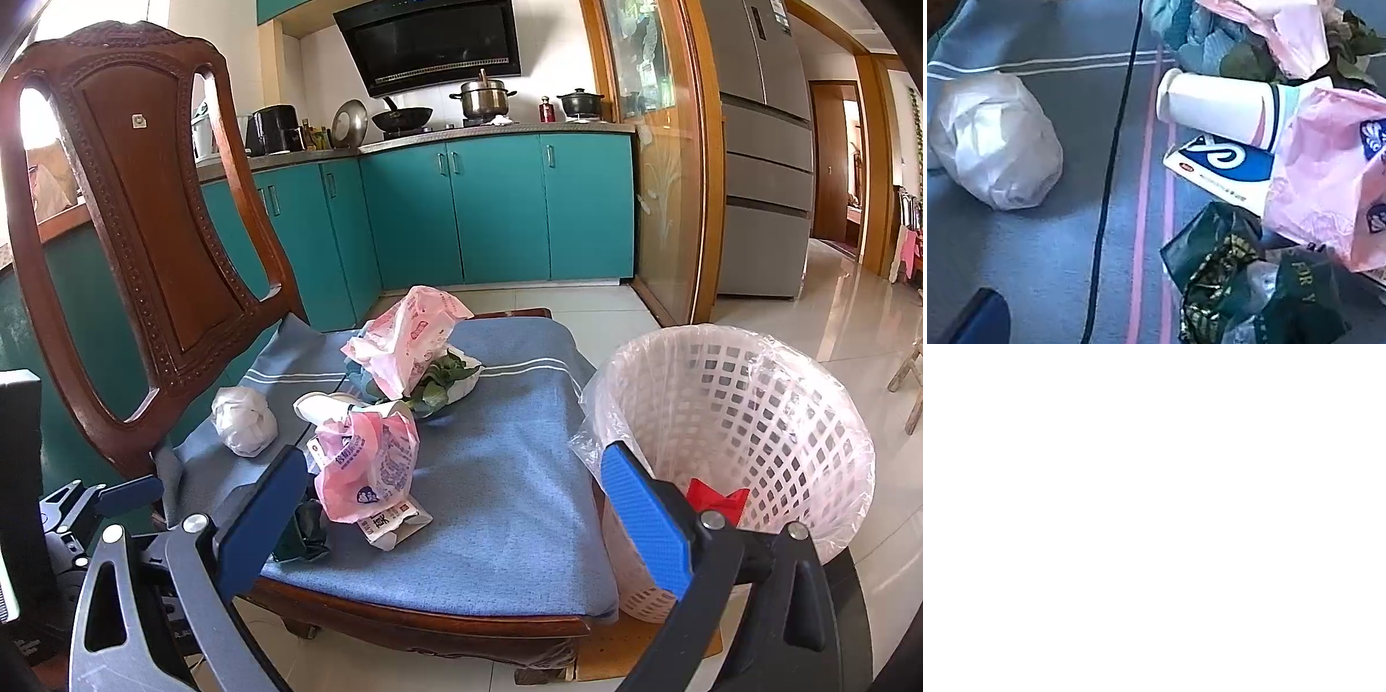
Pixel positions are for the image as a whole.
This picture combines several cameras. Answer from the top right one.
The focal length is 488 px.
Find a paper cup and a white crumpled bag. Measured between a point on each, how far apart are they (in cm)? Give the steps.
Paper cup: pixel (1217, 107), depth ~ 23.6 cm
White crumpled bag: pixel (995, 139), depth ~ 21.9 cm
Offset across the image ~ 10.8 cm
Depth offset = 23.6 - 21.9 = 1.7 cm
Straight-line distance = sqrt(offset across the image**2 + depth offset**2) = sqrt(10.8**2 + 1.7**2) = 10.9 cm
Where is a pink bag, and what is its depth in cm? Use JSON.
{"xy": [1343, 179], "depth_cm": 17.9}
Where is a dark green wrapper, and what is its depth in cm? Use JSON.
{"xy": [1256, 305], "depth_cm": 15.3}
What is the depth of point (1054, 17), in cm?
42.2
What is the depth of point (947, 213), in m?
0.248
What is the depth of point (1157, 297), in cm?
21.5
